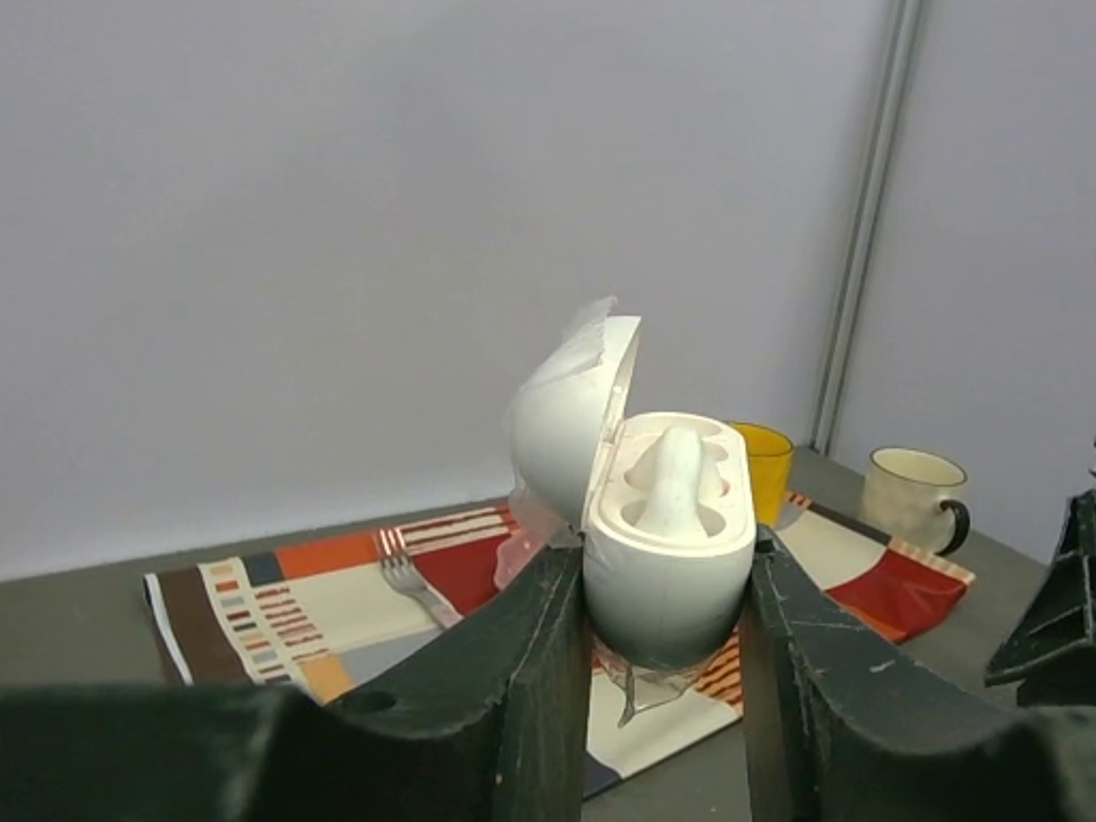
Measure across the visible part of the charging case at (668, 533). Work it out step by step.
Physical size ≈ 5.1 cm
Edge pixels: (566, 340), (724, 640)
Size in the image = √((724 − 566)² + (640 − 340)²) = 339 px
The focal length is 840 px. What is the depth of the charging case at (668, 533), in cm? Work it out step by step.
Distance = focal length × physical size ÷ size in the image = 840 × 5.1 ÷ 339 = 12.6 cm
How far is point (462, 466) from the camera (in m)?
0.80
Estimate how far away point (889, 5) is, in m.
0.93
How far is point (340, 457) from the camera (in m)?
0.72
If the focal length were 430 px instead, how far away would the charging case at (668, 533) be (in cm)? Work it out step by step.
Distance = focal length × physical size ÷ size in the image = 430 × 5.1 ÷ 339 = 6.5 cm
